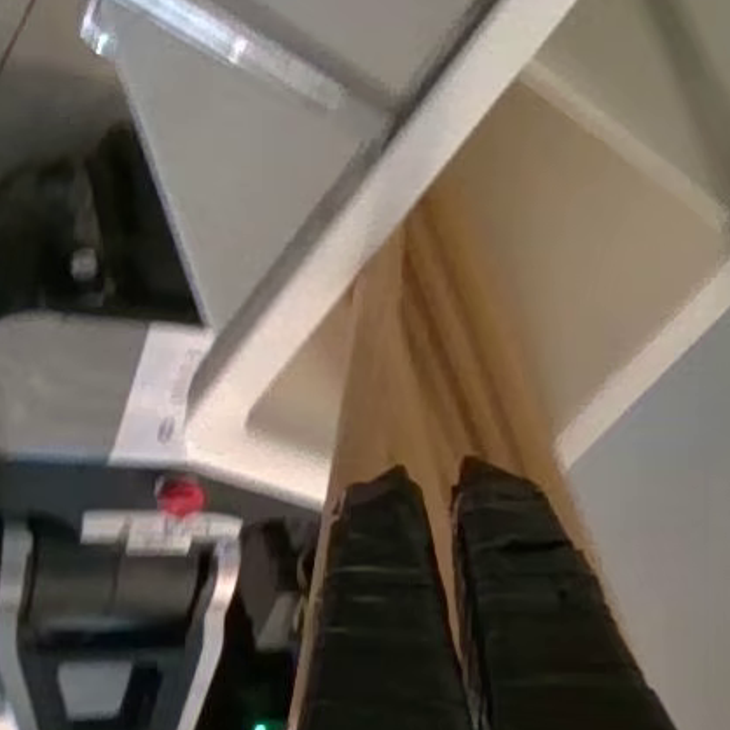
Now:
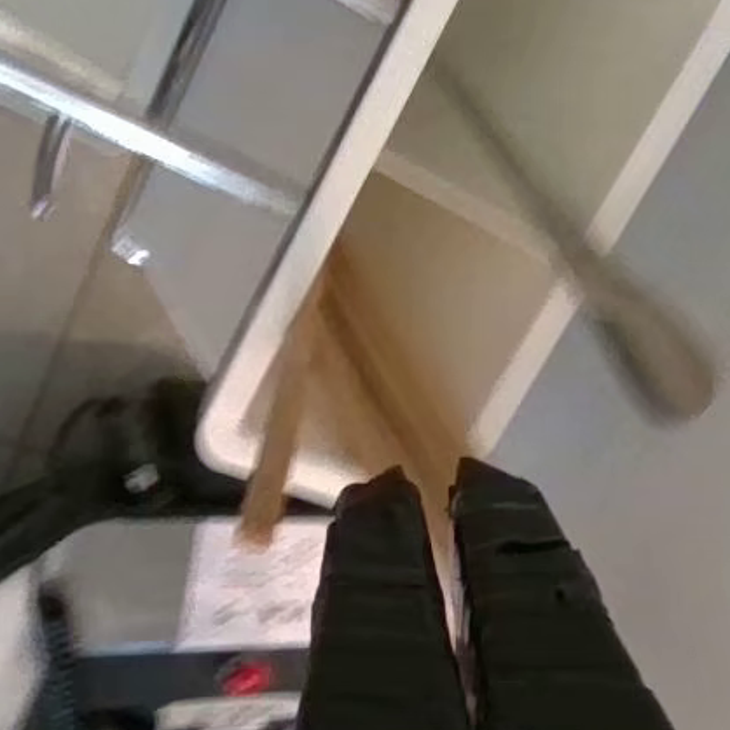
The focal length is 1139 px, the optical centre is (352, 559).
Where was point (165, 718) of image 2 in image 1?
[88, 527]
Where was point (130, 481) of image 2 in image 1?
[71, 264]
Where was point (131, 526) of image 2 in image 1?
[67, 323]
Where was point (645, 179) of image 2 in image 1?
out of view
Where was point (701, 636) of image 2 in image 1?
out of view
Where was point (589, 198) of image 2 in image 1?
out of view
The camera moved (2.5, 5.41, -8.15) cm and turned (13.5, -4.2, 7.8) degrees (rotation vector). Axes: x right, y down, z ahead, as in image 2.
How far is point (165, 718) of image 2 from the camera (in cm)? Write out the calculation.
Match in image 1: (88, 527)
Lens distortion: small
With the camera's turn undone = (88, 527) rotated by (-13.5, 4.2, -7.8) degrees = (186, 828)
Parallax in y = 828 - 718 = 110 px
Pixels from centre = 828 - 559 = 269 px
Depth = (focal length · move down - pixels from centre · move ahead) / parallax = (1139 · 5.41 - 269 · (-8.15)) / 110 = (6161.99 - (-2192.35)) / 110 = 8354.34 / 110 = 75.9 cm
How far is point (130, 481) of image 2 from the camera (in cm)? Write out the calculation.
Match in image 1: (71, 264)
Lens distortion: small
With the camera's turn undone = (71, 264) rotated by (-13.5, 4.2, -7.8) degrees = (147, 574)
Parallax in y = 574 - 481 = 93 px
Pixels from centre = 574 - 559 = 15 px
Depth = (focal length · move down - pixels from centre · move ahead) / parallax = (1139 · 5.41 - 15 · (-8.15)) / 93 = (6161.99 - (-122.25)) / 93 = 6284.24 / 93 = 67.6 cm
